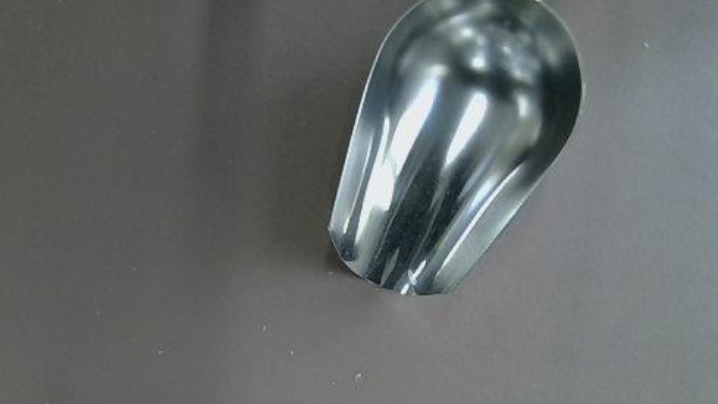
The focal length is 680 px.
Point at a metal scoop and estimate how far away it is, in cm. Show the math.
Location: (470, 103)
Edges: (369, 79), (563, 144)
Apparent size = √((563 − 369)² + (144 − 79)²) = 205 px
Actual size ≈ 9.4 cm
Distance = focal length × actual size ÷ apparent size = 680 × 9.4 ÷ 205 = 31.2 cm
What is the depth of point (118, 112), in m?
0.341
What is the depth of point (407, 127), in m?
0.323
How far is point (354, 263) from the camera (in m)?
0.336
